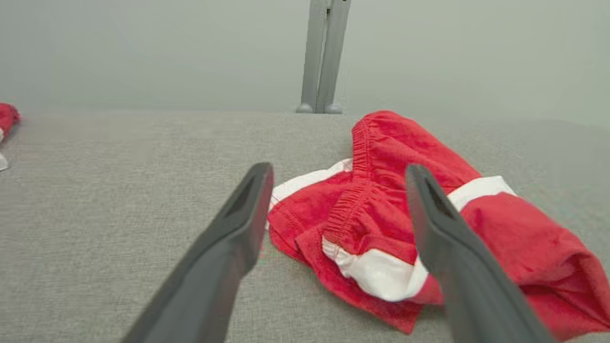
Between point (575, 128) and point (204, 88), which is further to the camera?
point (204, 88)

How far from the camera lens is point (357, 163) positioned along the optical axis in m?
0.31

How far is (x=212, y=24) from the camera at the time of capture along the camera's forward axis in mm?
625

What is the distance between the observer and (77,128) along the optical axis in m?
0.36

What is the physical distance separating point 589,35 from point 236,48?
838 mm

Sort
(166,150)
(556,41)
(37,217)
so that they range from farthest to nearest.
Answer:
(556,41) > (166,150) > (37,217)

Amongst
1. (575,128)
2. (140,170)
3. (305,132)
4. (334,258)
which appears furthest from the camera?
(575,128)

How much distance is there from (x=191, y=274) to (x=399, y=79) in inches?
29.63

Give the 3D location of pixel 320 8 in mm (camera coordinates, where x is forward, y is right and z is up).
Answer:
(636, 31, 318)

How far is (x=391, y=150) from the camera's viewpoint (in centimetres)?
29.2

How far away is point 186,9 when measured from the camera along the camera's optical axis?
1.986ft

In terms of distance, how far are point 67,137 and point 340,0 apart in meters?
0.52

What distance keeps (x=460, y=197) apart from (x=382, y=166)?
88mm

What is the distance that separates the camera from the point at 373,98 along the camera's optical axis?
76.6cm

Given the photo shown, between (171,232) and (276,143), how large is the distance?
0.15 meters

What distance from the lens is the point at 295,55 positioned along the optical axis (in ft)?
2.24

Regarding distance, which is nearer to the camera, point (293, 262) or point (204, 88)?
point (293, 262)

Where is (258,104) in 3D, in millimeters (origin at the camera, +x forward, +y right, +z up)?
(734, -101, 147)

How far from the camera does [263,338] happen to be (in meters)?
0.20

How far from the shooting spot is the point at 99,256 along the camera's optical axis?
23.3 centimetres

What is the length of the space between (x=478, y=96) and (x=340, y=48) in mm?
381

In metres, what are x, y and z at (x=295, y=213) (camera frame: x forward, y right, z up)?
(0.255, -0.006, -0.031)

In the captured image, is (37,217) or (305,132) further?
(305,132)
